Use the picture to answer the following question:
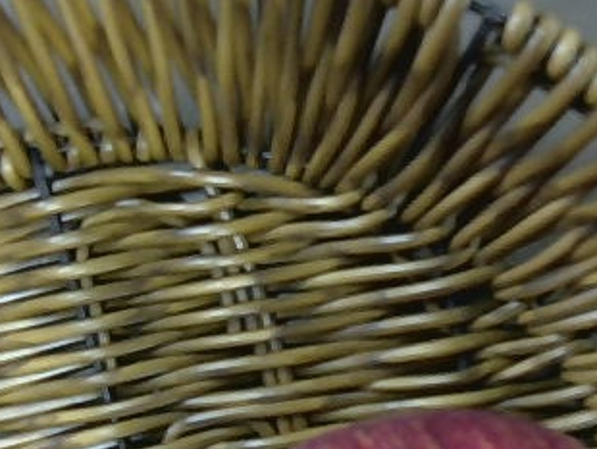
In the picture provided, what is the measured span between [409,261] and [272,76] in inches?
1.70

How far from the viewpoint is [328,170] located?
0.534 feet

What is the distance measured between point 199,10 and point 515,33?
4.8cm

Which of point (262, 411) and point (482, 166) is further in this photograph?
point (262, 411)

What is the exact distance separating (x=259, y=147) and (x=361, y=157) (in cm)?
1.9

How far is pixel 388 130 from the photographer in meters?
0.152

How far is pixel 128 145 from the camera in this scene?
0.546ft

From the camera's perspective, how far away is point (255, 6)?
0.139 m

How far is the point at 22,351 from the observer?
176 millimetres

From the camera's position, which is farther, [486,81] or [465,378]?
[465,378]

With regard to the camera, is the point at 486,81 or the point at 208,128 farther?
the point at 208,128

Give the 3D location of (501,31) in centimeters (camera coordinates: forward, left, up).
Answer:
(12.6, -2.8, 2.7)

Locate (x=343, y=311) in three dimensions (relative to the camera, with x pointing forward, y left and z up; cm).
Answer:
(17.0, -0.9, -1.6)

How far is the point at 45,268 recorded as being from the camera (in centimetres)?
17.1

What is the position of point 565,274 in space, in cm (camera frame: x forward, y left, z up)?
(15.3, -4.6, -0.9)

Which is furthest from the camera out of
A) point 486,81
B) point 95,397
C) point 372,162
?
point 95,397

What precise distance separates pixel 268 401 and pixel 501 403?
0.148ft

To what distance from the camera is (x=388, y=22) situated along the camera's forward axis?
13.5 centimetres

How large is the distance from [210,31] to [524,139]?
0.051 meters

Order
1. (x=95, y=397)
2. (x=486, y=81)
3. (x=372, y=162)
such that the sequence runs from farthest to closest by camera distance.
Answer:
(x=95, y=397), (x=372, y=162), (x=486, y=81)

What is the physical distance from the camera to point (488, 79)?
139mm

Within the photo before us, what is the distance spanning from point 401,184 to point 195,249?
0.042m

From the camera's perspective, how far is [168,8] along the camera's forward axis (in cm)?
14.1
